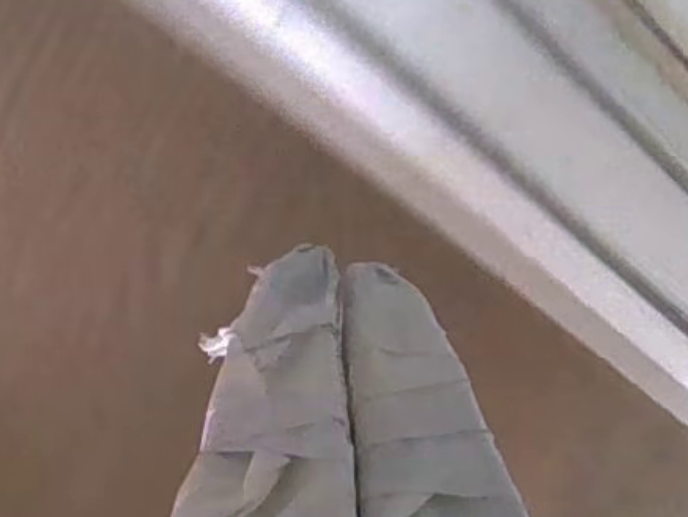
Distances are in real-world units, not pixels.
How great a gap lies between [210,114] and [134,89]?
0.035 metres

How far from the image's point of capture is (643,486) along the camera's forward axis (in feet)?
2.166

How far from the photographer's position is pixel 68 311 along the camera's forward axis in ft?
1.401

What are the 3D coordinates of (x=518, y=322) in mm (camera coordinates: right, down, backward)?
(90, 34, -548)

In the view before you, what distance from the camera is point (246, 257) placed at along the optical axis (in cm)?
45.8

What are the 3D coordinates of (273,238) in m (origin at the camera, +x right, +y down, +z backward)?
(-0.032, -0.008, -0.460)

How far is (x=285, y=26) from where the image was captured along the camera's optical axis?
0.346 m

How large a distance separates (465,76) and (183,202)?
128 mm

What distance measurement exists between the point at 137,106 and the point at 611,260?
8.38 inches

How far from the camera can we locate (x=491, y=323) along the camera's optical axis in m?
0.541

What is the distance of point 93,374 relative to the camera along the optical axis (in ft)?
1.462

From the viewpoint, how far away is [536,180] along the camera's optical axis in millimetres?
421

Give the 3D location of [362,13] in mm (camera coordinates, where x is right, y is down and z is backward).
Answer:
(5, -82, -356)

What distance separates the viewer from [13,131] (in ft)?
1.267

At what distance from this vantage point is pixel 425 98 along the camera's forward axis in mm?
382
